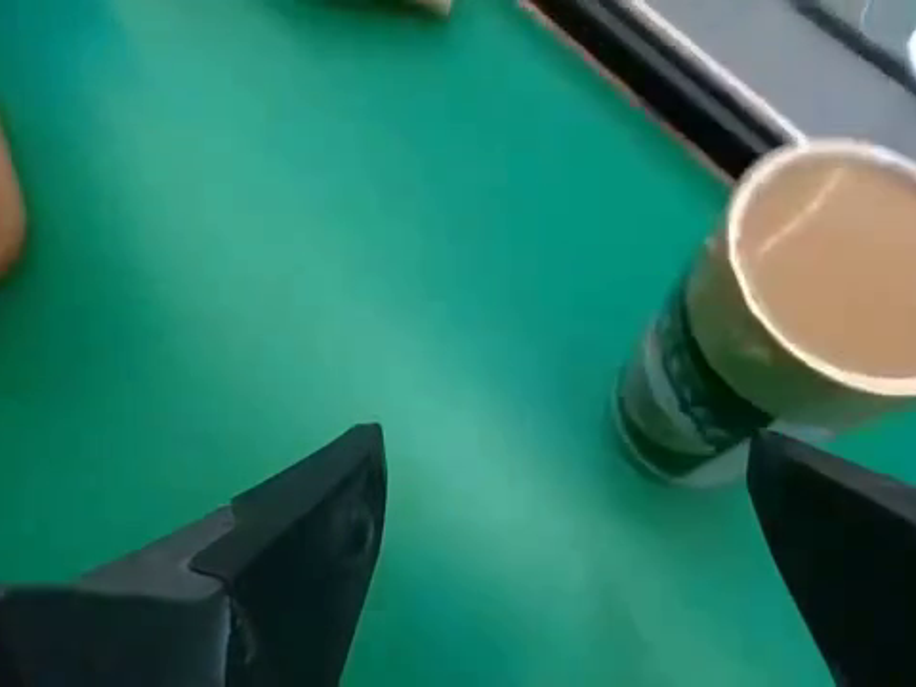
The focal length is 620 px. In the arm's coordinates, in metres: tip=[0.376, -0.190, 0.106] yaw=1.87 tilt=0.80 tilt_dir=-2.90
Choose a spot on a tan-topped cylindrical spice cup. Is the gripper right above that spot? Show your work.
Tan-topped cylindrical spice cup: at (813, 304)
Where the gripper would land: (529, 537)
Gap right in the image: about 0.052 m
Gap up in the image: about 0.034 m
Image right, in the arm's axes = (cos(yaw), sin(yaw)) = (cos(1.87), sin(1.87)) = (-0.295, 0.956)
Image up, in the arm's axes = (-sin(yaw), cos(yaw)) = (-0.956, -0.295)
Move = gap right * image right + gap up * image up = 0.052 * (-0.295, 0.956) + 0.034 * (-0.956, -0.295) = (-0.048, 0.040) m
Goal = tip + move = (0.376, -0.190) + (-0.048, 0.040) = (0.328, -0.150) m
Distance to move = sqrt((-0.048)^2 + 0.040^2) = 0.062 m
Lined up (within 0.02 m)? 0.062 >= 0.02, so no
